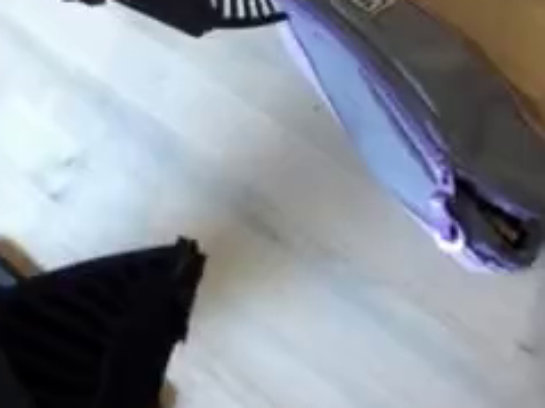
### Can you tell how far the spot at pixel (x=505, y=14) is from the camera?
(A) 28.1 cm
(B) 45.9 cm
(B)

### What's the depth of the spot at pixel (x=448, y=162) in this frame?
(A) 20.8 cm
(B) 62.4 cm
(C) 108.1 cm
(D) 36.0 cm
(D)

### ok so the spot at pixel (x=505, y=42) and the spot at pixel (x=108, y=44), which one is further away from the camera in this shot
(A) the spot at pixel (x=108, y=44)
(B) the spot at pixel (x=505, y=42)
(A)

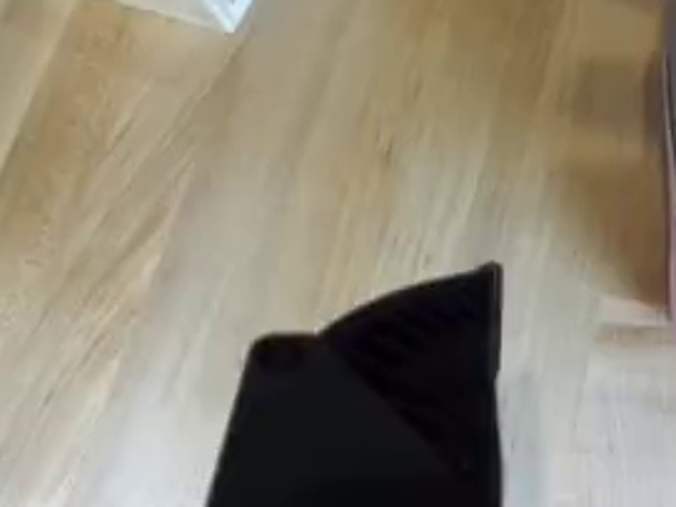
### Can you tell how far the spot at pixel (x=106, y=353) is from the camera?
(A) 38.9 cm
(B) 54.6 cm
(A)

### What's the depth of the spot at pixel (x=550, y=315) in this frame?
(A) 33.4 cm
(B) 18.7 cm
(C) 59.4 cm
(D) 105.8 cm
(A)

### ok so the spot at pixel (x=66, y=181) and the spot at pixel (x=574, y=388), which one is further away from the camera in this shot
(A) the spot at pixel (x=66, y=181)
(B) the spot at pixel (x=574, y=388)
(A)

